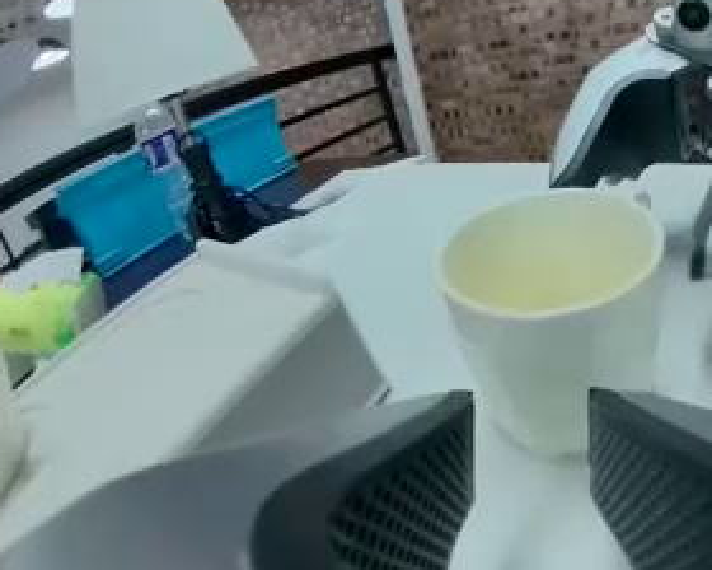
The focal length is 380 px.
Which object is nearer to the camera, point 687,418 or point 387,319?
point 687,418

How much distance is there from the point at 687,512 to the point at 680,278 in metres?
0.177

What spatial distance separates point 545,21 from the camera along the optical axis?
1394 millimetres

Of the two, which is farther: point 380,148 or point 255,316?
point 380,148

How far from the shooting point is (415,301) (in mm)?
275

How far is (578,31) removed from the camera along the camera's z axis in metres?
1.311

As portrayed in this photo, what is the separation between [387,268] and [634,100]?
227mm

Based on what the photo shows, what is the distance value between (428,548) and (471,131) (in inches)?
88.73

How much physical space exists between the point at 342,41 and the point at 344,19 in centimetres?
15.6

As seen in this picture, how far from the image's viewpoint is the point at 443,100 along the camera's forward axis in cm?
205.7

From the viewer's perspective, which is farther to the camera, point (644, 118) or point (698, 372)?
point (644, 118)

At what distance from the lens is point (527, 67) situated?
159.6 centimetres

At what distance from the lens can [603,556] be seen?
0.108m

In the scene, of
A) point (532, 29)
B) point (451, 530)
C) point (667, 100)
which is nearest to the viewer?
point (451, 530)

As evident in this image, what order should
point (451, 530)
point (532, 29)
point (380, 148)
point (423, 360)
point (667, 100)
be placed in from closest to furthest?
1. point (451, 530)
2. point (667, 100)
3. point (423, 360)
4. point (532, 29)
5. point (380, 148)

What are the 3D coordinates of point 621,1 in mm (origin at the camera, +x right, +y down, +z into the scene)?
(1042, -1229, 1091)

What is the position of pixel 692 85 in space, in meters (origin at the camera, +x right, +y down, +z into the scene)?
(0.158, -0.097, 0.122)

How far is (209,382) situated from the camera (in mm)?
160

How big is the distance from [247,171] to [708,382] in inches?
29.10

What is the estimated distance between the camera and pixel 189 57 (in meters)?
0.353

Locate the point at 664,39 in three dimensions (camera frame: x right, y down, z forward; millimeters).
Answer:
(142, -121, 121)

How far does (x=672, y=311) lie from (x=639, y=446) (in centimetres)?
13.2

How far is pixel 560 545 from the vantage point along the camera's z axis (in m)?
0.119
